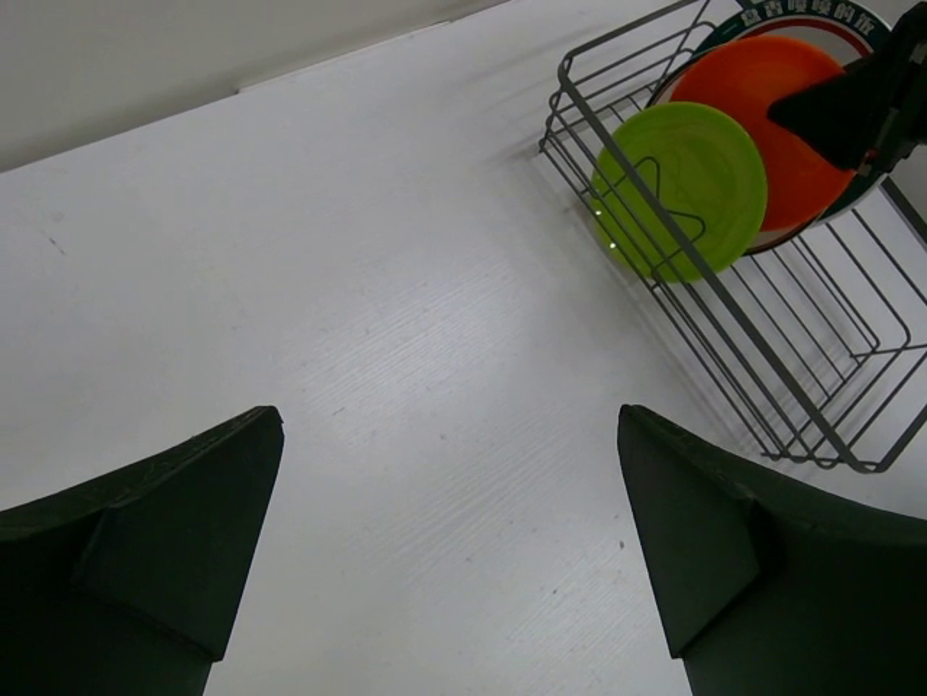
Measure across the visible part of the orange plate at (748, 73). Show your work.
Real span ≈ 15.1 cm
Edges: (729, 44), (836, 199)
Span in pixels = √((836 − 729)² + (199 − 44)²) = 188 px
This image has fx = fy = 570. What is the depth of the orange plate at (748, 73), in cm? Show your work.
Depth = focal length × real span / span in pixels = 570 × 15.1 / 188 = 45.8 cm
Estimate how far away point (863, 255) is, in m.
0.642
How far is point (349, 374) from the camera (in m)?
0.433
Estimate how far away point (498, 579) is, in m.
0.425
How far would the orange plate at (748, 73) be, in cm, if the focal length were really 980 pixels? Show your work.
Depth = focal length × real span / span in pixels = 980 × 15.1 / 188 = 78.7 cm
